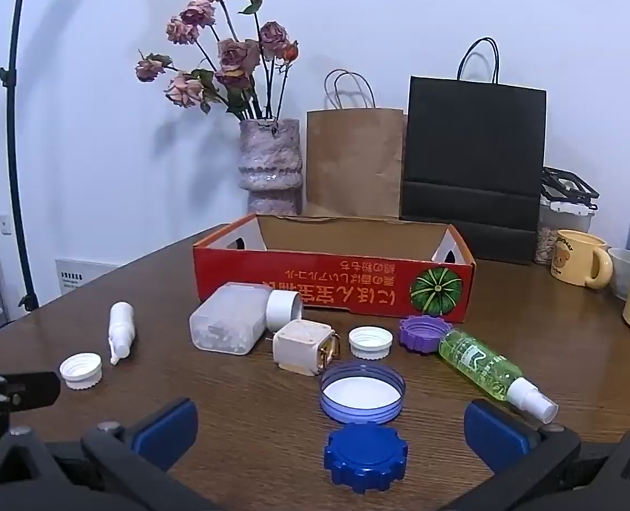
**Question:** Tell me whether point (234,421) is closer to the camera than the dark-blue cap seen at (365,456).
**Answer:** No

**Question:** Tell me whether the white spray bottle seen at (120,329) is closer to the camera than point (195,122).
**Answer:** Yes

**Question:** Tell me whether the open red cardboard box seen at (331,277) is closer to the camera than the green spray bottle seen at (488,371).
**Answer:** No

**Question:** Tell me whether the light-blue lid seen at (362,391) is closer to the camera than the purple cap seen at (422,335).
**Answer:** Yes

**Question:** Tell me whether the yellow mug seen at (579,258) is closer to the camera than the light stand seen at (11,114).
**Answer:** Yes

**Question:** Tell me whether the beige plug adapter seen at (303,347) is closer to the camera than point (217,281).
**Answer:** Yes

